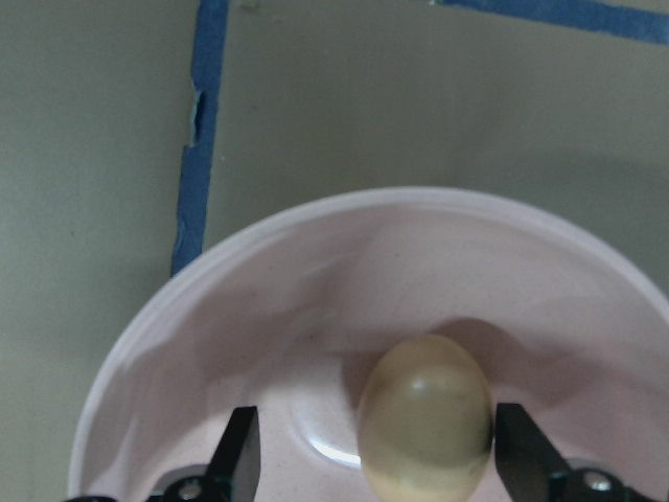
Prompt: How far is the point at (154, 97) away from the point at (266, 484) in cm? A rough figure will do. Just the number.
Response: 14

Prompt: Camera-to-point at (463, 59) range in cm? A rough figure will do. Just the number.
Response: 16

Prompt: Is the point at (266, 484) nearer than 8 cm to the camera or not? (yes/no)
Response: no

